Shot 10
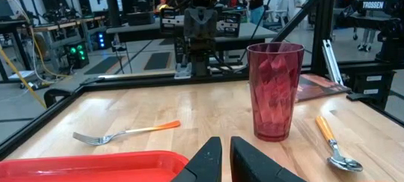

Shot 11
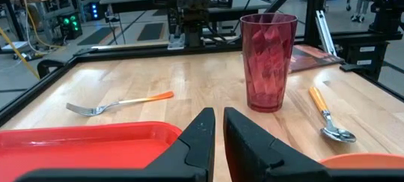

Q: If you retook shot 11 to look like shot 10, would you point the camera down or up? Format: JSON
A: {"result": "up"}
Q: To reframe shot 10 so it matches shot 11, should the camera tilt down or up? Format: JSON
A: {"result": "down"}
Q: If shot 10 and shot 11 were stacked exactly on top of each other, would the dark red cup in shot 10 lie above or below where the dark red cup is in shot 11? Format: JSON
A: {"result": "below"}
